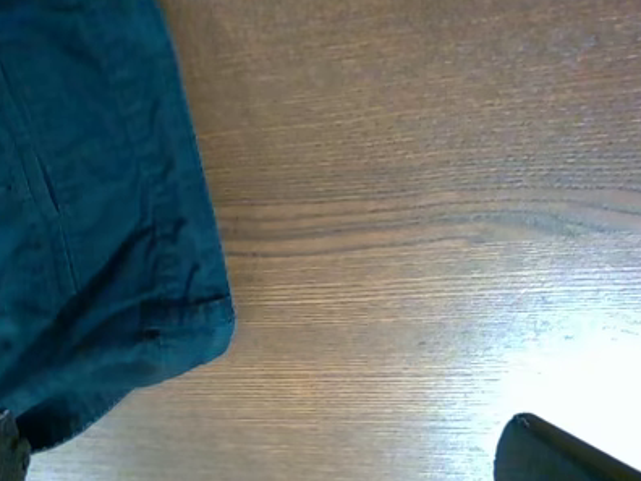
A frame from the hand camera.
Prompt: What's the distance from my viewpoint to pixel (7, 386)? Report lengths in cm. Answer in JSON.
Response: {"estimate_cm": 29.7}

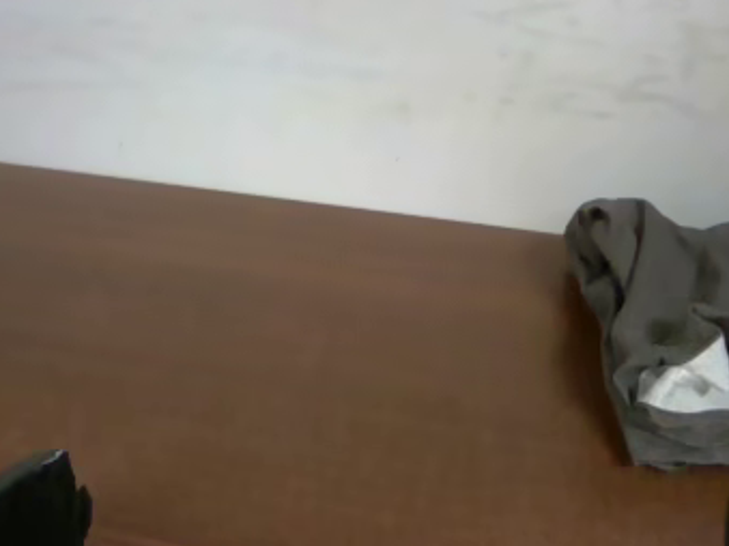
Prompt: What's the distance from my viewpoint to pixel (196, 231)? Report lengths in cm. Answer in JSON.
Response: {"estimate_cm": 59.1}

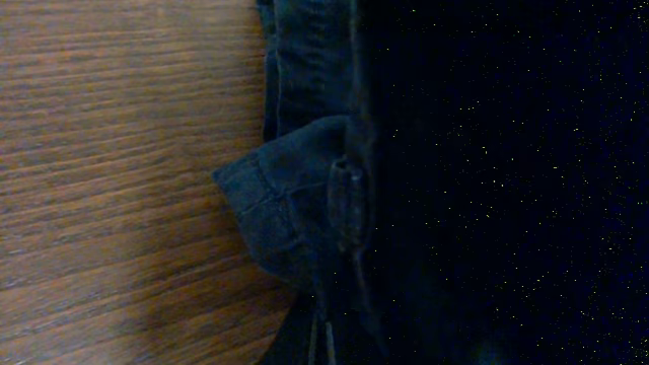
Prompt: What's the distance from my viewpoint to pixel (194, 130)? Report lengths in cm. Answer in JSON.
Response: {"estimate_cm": 9.3}

